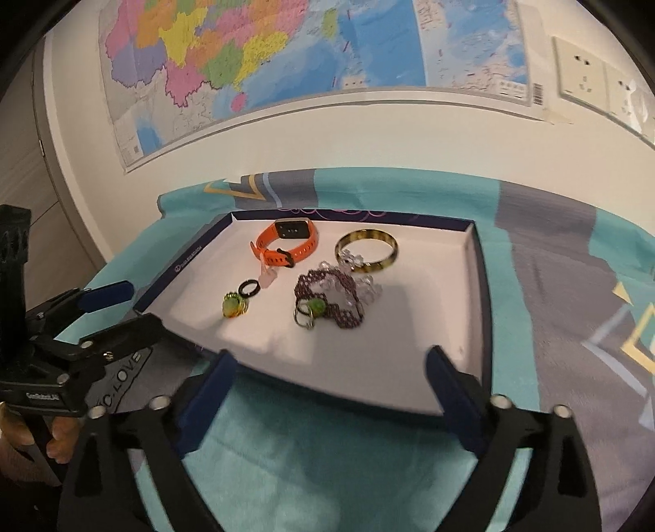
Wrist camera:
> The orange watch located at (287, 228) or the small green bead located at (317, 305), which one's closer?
the small green bead
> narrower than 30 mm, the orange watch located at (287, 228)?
no
